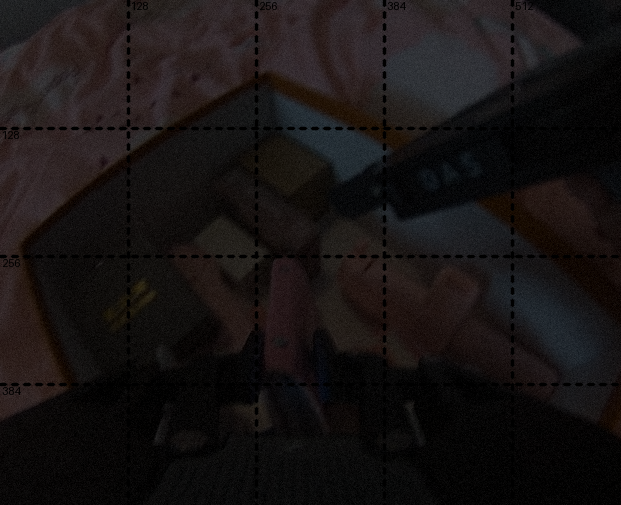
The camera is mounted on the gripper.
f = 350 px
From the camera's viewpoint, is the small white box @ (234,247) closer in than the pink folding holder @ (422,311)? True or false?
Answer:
false
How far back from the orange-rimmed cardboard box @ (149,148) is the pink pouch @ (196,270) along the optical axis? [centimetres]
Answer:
3.5 centimeters
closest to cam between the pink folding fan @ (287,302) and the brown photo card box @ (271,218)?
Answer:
the pink folding fan
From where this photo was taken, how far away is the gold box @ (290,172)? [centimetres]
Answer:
25.2 centimeters
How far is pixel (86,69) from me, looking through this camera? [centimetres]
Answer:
41.6 centimeters
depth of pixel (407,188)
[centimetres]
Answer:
11.7 centimeters
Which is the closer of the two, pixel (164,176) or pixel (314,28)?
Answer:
pixel (164,176)
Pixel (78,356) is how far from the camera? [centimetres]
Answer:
15.1 centimeters
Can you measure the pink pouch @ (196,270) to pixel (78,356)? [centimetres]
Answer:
10.5 centimeters
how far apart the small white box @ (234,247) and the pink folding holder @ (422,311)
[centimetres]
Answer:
13.8 centimeters
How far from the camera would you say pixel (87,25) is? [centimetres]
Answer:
44.5 centimeters
